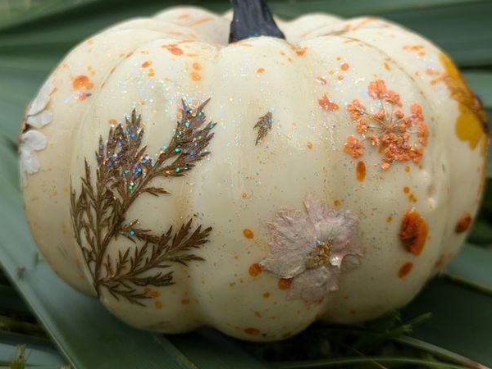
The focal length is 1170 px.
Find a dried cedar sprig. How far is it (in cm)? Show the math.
Pixel: (123, 192)
Opposite edges: (111, 293), (182, 100)
Size in pixels = sqrt((182 - 111)^2 + (293 - 100)^2) = 206 px
Real size: about 4.8 cm
Depth = focal length * real size / size in pixels = 1170 * 4.8 / 206 = 27.3 cm
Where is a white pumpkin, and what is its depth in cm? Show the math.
Pixel: (252, 168)
Opposite edges: (23, 175), (485, 165)
Size in pixels = sqrt((485 - 23)^2 + (175 - 165)^2) = 462 px
Real size: about 10.9 cm
Depth = focal length * real size / size in pixels = 1170 * 10.9 / 462 = 27.6 cm
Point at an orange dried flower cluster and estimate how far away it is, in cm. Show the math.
Pixel: (389, 127)
Opposite edges: (353, 99), (422, 155)
Size in pixels = sqrt((422 - 353)^2 + (155 - 99)^2) = 89 px
Real size: about 2.1 cm
Depth = focal length * real size / size in pixels = 1170 * 2.1 / 89 = 27.6 cm
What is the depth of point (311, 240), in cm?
27.0
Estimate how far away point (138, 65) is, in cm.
28.1
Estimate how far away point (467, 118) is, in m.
0.297
